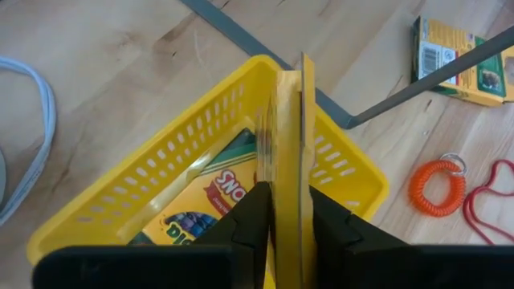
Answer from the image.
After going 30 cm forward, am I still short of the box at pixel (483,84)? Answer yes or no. no
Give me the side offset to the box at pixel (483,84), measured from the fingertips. right: 20.9 cm
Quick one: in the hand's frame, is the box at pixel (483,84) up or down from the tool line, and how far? up: 2.7 cm
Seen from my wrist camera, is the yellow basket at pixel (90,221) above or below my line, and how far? down: 2.7 cm
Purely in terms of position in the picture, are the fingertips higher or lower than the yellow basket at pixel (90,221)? higher
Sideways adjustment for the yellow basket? left: 9.7 cm
